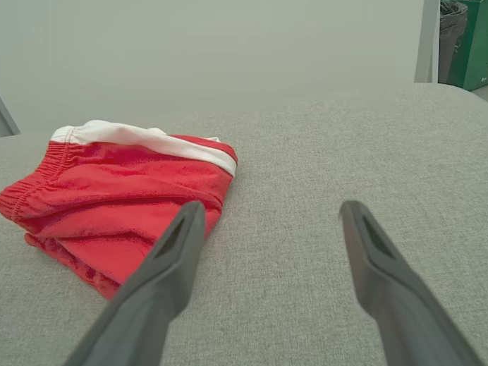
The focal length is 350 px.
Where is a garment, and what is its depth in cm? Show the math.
Location: (114, 180)
Endpoints: (61, 262), (174, 135)
Size in the image = sqrt((174 - 61)^2 + (262 - 135)^2) = 170 px
Physical size: about 12.3 cm
Distance = focal length * physical size / size in the image = 350 * 12.3 / 170 = 25.3 cm
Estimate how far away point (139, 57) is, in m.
0.705
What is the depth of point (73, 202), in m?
0.226
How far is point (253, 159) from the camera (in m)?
0.329
